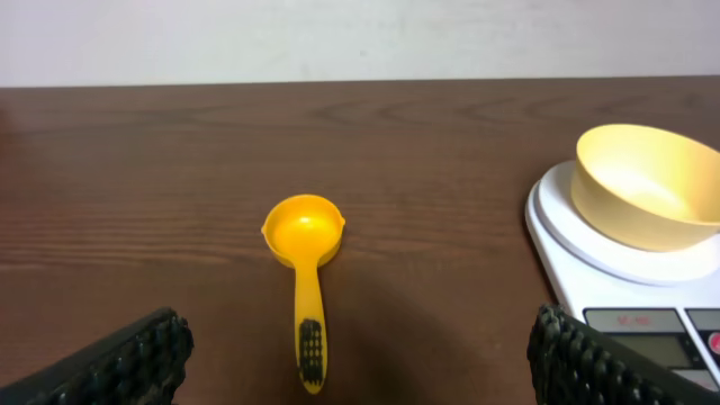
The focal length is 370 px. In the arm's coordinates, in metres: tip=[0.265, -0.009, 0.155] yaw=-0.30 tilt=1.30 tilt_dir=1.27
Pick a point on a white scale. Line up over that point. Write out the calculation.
White scale: pixel (641, 294)
Where the gripper would land: below the image
Gap right in the image ≈ 0.203 m
Gap up in the image ≈ 0.105 m
Image right, in the arm's axes = (cos(yaw), sin(yaw)) = (cos(-0.30), sin(-0.30)) = (0.955, -0.296)
Image up, in the arm's axes = (-sin(yaw), cos(yaw)) = (0.296, 0.955)
Move = gap right * image right + gap up * image up = 0.203 * (0.955, -0.296) + 0.105 * (0.296, 0.955) = (0.225, 0.040) m
Target = tip + move = (0.265, -0.009) + (0.225, 0.040) = (0.490, 0.031) m
Distance to move = sqrt(0.225^2 + 0.040^2) = 0.229 m
Lined up already (within 0.02 m)? 0.229 >= 0.02, so no
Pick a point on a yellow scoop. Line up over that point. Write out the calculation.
Yellow scoop: pixel (304, 225)
Where the gripper would land: below the image
Gap right in the image ≈ -0.052 m
Gap up in the image ≈ 0.179 m
Image right, in the arm's axes = (cos(yaw), sin(yaw)) = (cos(-0.30), sin(-0.30)) = (0.955, -0.296)
Image up, in the arm's axes = (-sin(yaw), cos(yaw)) = (0.296, 0.955)
Move = gap right * image right + gap up * image up = -0.052 * (0.955, -0.296) + 0.179 * (0.296, 0.955) = (0.003, 0.186) m
Target = tip + move = (0.265, -0.009) + (0.003, 0.186) = (0.268, 0.177) m
Distance to move = sqrt(0.003^2 + 0.186^2) = 0.186 m
Lined up already (within 0.02 m)? 0.186 >= 0.02, so no
